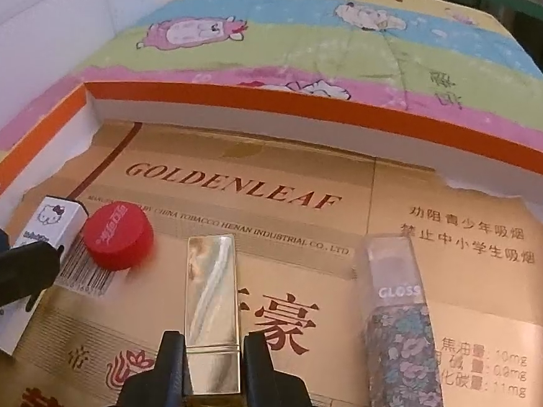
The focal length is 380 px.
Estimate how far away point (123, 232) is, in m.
0.156
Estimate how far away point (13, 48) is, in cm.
27.9
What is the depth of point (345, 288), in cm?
14.3
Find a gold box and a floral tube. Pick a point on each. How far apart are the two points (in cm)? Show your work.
Gold box: pixel (212, 316), depth: about 12.1 cm
Floral tube: pixel (403, 340), depth: about 10.7 cm
Offset in the image plane: about 6.0 cm
Depth offset = 12.1 - 10.7 = 1.4 cm
Distance = sqrt(offset in the image plane^2 + depth offset^2) = sqrt(6.0^2 + 1.4^2) = 6.2 cm
